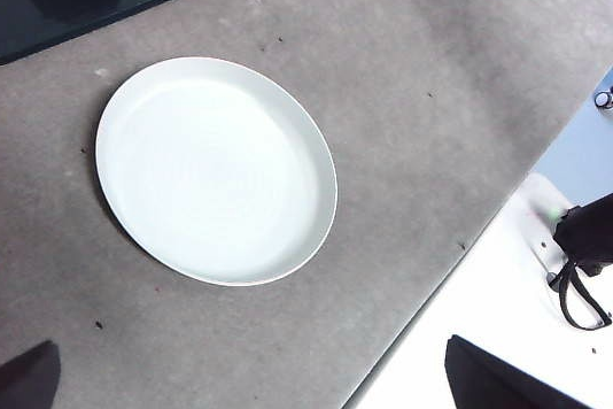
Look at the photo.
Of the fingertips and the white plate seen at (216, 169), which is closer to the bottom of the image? the fingertips
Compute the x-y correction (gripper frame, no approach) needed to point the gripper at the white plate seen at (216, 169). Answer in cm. 3.0 centimeters to the left, then 2.8 centimeters down
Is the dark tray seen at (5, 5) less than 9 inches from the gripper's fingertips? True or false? false
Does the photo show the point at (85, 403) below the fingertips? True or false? true
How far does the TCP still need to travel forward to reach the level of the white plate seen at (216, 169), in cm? 28.5 centimeters
